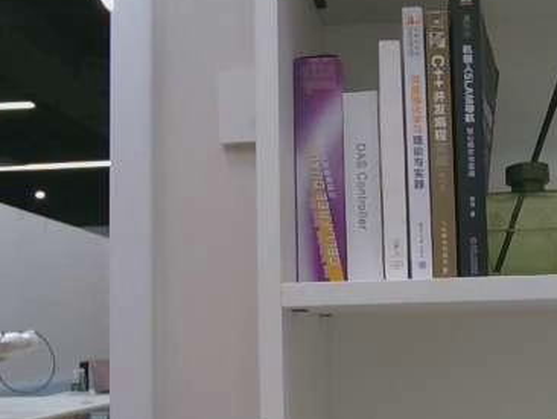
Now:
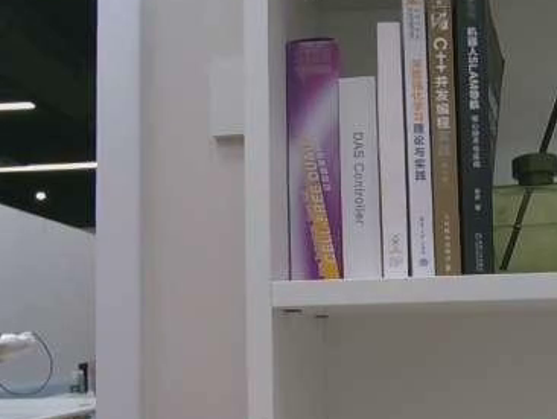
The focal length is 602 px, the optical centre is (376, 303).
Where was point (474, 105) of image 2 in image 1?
[469, 119]
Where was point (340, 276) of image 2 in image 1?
[344, 278]
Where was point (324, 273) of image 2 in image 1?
[330, 275]
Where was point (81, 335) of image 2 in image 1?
[82, 334]
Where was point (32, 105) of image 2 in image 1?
[32, 105]
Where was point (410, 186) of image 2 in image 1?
[409, 194]
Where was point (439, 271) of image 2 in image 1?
[437, 274]
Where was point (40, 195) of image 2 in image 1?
[39, 194]
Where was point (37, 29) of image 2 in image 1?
[37, 29]
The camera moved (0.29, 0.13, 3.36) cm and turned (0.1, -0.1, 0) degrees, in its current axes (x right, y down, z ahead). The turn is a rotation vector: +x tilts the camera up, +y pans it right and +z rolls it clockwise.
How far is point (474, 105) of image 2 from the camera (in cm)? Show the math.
In image 1: (469, 119)
Lens distortion: small
Without the rotation = (469, 119) rotated by (-0.1, 0.1, 0) degrees = (470, 120)
Shift in y = 120 - 105 = 15 px
Pixels from centre = 120 - 303 = -183 px
Depth = (focal length · move down - pixels from centre · move ahead) / shift = (602 · 0.13 - (-183) · 3.36) / 15 = (78.26 - (-614.88)) / 15 = 693.14 / 15 = 46.2 cm
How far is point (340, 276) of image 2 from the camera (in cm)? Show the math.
In image 1: (344, 278)
Lens distortion: small
Without the rotation = (344, 278) rotated by (-0.1, 0.1, 0) degrees = (345, 279)
Shift in x = 345 - 340 = 5 px, too small to triangulate
Depth ≈ 47.7 cm
